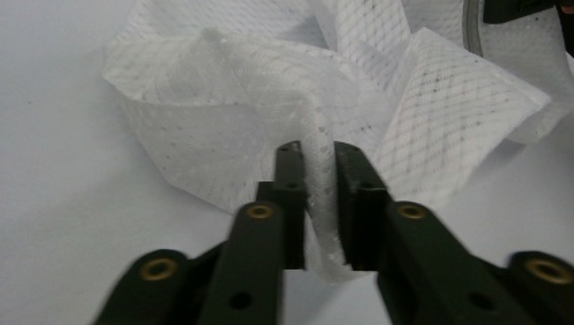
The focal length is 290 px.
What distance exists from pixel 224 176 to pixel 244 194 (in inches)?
0.51

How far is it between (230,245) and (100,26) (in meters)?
0.163

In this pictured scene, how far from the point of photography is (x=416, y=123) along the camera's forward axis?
0.482 ft

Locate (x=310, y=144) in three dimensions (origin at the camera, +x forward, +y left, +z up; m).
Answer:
(0.106, -0.008, 0.007)

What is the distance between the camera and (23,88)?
0.136 m

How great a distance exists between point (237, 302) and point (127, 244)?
98 millimetres

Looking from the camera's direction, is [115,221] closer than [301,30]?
Yes

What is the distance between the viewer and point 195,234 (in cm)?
13.7

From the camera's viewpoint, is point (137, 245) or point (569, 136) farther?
point (569, 136)

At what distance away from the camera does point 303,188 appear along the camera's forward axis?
0.263 ft

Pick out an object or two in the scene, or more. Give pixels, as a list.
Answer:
- mesh (205,102)

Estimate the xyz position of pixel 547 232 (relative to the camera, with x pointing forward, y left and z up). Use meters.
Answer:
(0.221, -0.198, -0.053)

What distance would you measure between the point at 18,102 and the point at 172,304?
5.56 inches

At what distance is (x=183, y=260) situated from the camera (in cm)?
6.2

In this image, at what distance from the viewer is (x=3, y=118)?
0.129 metres

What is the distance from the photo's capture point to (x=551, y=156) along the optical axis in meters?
0.260

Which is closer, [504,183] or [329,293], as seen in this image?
[329,293]

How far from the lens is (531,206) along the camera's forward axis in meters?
0.226
